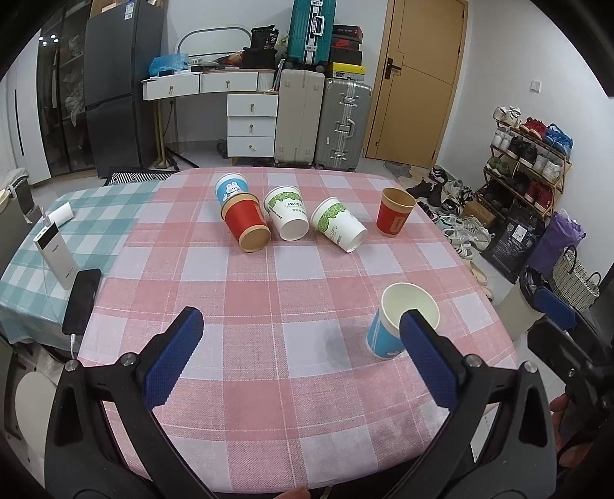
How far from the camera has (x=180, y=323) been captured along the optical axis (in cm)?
9.5

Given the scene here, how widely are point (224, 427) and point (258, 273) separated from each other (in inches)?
9.44

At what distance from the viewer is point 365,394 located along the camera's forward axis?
237 mm

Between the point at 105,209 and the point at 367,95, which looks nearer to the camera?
the point at 105,209

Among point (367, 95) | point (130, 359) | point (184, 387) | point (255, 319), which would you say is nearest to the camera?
point (130, 359)

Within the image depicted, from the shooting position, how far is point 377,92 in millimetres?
2161

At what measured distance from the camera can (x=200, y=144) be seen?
2.215 m

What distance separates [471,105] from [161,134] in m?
3.638

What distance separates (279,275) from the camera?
373 millimetres

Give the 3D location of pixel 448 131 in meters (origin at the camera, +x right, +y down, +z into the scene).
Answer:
(2.088, -1.587, 2.598)

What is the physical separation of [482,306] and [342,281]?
29.6 cm

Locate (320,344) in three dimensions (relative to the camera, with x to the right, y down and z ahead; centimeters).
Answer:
(2.5, 13.1, 28.7)

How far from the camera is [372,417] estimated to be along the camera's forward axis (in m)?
0.213

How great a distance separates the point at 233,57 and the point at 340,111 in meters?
1.022

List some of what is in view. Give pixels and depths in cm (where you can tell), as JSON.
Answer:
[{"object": "power bank", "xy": [54, 253]}, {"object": "black phone", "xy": [83, 299]}, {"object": "red cup", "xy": [395, 215], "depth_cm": 44.2}, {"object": "shoe rack", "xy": [526, 149]}]

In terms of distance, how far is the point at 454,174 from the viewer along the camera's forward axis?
264.5 centimetres

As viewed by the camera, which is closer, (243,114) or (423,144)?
(243,114)

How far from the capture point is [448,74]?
2.008 m
